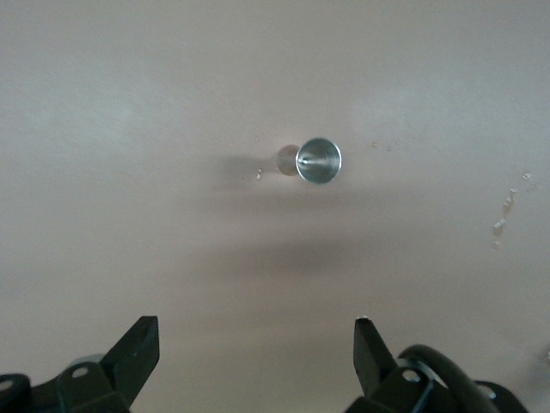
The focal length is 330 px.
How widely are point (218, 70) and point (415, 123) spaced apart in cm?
28.5

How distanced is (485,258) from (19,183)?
675mm

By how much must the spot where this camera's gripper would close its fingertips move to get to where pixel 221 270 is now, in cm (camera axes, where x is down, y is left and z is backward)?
(2.0, 6.6, -29.0)

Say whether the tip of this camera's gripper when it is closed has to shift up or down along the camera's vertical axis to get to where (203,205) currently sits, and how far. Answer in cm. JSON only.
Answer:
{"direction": "up", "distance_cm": 6.9}

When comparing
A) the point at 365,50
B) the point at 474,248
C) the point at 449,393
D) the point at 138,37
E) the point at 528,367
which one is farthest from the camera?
the point at 528,367

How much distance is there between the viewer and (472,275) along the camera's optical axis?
54.6 centimetres

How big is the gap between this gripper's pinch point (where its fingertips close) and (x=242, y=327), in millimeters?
330

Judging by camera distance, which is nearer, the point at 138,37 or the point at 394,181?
the point at 138,37

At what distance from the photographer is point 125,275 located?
429 millimetres

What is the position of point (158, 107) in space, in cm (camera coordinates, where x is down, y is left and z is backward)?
(-12.5, 14.5, -40.5)

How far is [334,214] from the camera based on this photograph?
47.7 cm

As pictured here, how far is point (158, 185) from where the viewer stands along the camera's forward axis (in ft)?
1.377

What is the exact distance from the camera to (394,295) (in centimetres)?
52.0

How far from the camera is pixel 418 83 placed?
1.545 feet

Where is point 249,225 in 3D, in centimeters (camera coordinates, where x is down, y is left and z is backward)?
(2.1, 3.8, -45.3)

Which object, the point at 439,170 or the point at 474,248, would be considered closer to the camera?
the point at 439,170

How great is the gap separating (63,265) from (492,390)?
0.456 m

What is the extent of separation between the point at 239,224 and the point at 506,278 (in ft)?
1.527

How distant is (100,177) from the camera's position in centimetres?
40.4

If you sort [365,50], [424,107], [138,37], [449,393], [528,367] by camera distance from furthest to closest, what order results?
[528,367]
[424,107]
[365,50]
[138,37]
[449,393]

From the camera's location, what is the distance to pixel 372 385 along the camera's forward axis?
0.120m

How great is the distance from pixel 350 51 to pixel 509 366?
606mm

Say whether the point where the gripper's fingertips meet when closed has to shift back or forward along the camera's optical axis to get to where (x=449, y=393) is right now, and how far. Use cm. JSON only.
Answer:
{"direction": "back", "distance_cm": 6.2}

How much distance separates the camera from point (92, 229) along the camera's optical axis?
16.20 inches

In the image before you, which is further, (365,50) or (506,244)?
(506,244)

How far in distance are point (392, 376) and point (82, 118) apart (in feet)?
1.385

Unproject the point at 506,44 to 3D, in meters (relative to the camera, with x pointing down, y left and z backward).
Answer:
(-0.246, -0.340, -0.490)
